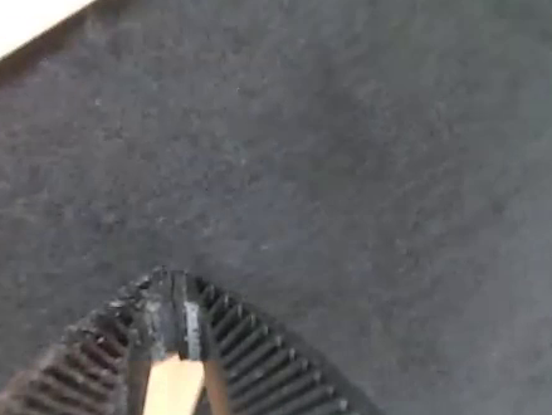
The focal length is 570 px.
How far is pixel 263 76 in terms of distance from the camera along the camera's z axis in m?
0.113

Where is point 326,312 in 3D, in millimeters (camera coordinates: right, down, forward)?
(12, 26, 142)

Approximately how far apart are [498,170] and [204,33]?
82mm

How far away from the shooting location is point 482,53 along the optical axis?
0.132 meters

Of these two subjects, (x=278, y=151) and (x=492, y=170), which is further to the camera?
(x=492, y=170)

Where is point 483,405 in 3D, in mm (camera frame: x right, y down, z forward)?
(62, 60, 179)

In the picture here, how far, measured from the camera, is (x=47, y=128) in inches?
3.93

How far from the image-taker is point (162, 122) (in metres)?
0.108

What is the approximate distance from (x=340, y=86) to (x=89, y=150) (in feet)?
0.173

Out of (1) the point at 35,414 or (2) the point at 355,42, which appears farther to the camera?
(2) the point at 355,42

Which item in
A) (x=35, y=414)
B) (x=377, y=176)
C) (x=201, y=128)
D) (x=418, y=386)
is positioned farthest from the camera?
(x=418, y=386)

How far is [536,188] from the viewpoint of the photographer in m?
0.154

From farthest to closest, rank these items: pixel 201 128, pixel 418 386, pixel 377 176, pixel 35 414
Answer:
pixel 418 386 → pixel 377 176 → pixel 201 128 → pixel 35 414

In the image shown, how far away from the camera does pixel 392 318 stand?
0.152 metres

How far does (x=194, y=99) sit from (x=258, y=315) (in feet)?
0.142

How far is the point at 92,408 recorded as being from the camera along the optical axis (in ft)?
0.280

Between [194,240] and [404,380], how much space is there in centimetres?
7.8

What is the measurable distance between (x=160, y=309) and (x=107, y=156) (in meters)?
0.032

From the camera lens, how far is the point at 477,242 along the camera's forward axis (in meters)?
0.153

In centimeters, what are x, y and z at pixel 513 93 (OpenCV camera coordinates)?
(5.5, -2.6, 14.0)

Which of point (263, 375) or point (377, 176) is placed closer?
point (263, 375)

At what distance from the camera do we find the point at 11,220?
10.3cm

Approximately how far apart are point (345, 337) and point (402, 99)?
60 millimetres
